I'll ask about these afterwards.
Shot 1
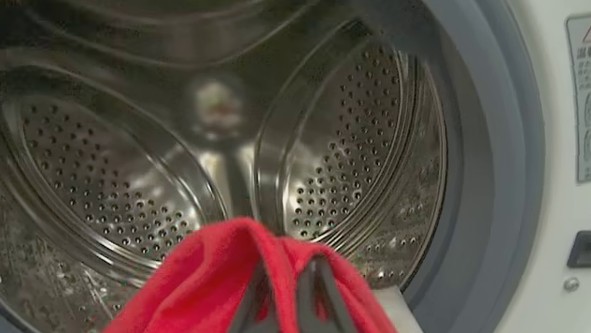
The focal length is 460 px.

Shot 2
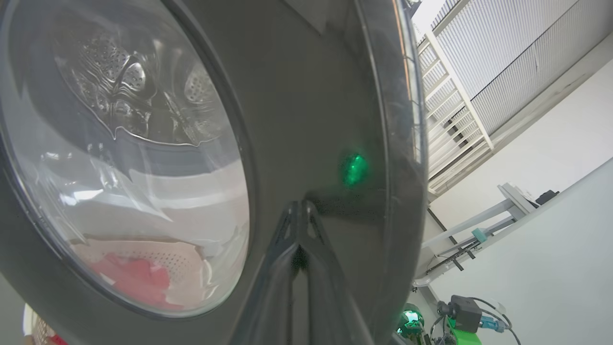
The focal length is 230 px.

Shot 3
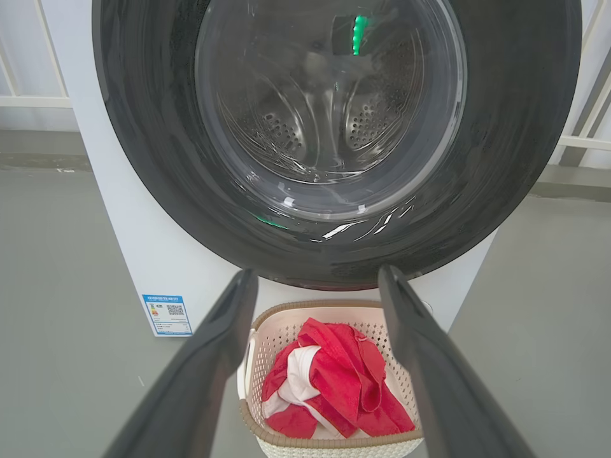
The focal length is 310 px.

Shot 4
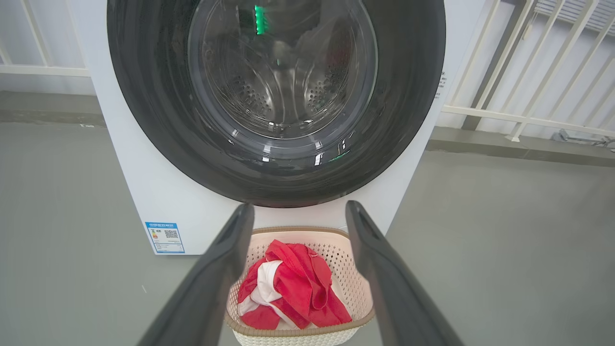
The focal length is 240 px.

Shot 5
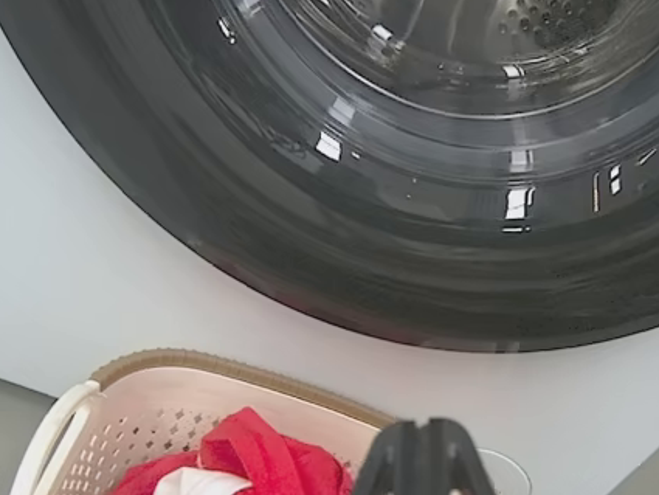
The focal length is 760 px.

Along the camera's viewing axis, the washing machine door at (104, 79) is 0.432 metres out.
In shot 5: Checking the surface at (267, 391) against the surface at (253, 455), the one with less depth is the surface at (253, 455).
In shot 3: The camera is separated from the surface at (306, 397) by 0.488 metres.
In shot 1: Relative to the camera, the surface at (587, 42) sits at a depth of 0.185 metres.
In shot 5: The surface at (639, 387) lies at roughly 0.490 metres from the camera.
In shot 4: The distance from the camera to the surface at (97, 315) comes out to 0.450 metres.
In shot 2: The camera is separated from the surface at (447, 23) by 1.263 metres.
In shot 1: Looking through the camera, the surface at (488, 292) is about 0.228 metres away.
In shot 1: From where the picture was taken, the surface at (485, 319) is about 0.231 metres away.
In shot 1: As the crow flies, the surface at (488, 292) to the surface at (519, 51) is 0.120 metres.
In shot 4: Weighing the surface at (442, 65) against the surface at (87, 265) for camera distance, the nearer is the surface at (442, 65).
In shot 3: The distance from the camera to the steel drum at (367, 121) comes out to 0.439 metres.
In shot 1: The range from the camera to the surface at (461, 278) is 0.240 metres.
